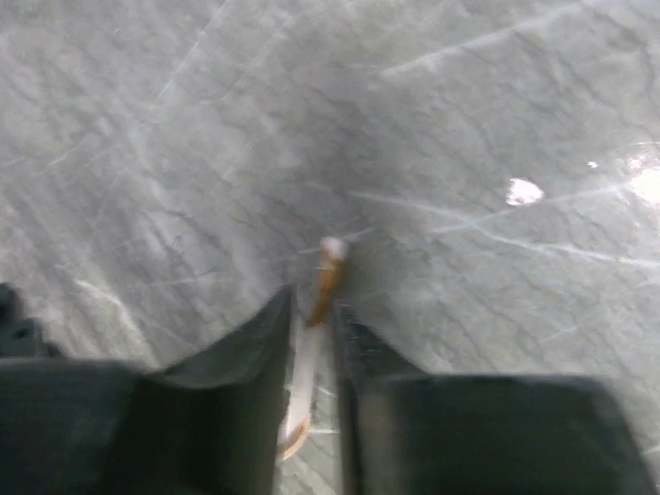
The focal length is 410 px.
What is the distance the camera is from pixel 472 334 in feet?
0.452

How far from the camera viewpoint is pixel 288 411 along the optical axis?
17.2 centimetres

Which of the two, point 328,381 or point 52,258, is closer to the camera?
point 328,381

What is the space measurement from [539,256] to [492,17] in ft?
0.239

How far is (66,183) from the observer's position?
19.3 centimetres

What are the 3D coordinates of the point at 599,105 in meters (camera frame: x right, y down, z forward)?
(0.076, -0.040, 0.112)

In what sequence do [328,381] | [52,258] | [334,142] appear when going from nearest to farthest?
[334,142], [328,381], [52,258]

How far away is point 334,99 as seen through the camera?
13.8cm

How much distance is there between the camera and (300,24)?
0.449ft

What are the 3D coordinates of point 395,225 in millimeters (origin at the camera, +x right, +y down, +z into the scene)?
(23, -9, 140)

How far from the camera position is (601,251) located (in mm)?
119

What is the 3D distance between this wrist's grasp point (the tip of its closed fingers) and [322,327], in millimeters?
16

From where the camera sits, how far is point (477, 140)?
12.5 centimetres

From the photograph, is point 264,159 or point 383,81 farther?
point 264,159

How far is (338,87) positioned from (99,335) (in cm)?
17.2

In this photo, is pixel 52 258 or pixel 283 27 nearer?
pixel 283 27

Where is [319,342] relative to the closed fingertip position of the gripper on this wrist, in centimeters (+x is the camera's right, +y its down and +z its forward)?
(0.2, 1.9, 1.1)

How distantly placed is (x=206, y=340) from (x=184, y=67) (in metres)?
0.115

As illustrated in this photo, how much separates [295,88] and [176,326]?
0.387 feet

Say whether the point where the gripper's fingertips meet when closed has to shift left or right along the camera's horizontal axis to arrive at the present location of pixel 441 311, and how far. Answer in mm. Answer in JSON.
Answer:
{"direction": "right", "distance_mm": 45}

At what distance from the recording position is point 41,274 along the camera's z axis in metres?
0.213

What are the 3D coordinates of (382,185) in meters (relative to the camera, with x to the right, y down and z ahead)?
(0.018, -0.022, 0.138)

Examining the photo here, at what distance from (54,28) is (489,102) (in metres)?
0.185

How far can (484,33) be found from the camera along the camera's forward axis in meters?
0.118

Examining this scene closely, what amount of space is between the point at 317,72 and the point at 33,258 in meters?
0.183

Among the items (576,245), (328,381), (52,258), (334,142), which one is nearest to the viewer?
(576,245)

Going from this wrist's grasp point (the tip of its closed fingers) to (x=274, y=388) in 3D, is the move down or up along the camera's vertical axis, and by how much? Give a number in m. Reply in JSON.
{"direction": "down", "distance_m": 0.028}
